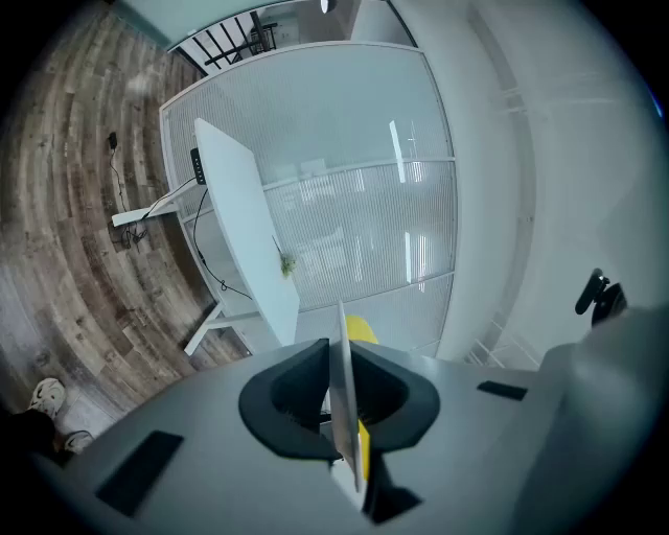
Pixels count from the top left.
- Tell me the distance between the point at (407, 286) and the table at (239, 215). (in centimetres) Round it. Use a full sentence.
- The distance from the point at (407, 286) to the table at (239, 215) is 146 centimeters.
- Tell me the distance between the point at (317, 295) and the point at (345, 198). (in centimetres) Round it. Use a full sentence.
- The distance from the point at (317, 295) to the point at (345, 198) is 84 centimeters.
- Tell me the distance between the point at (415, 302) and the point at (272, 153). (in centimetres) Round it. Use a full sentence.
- The distance from the point at (415, 302) to the point at (272, 153) is 185 centimeters.
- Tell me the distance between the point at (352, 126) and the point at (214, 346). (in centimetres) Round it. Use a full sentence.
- The distance from the point at (352, 126) to the point at (214, 346) is 204 centimeters.
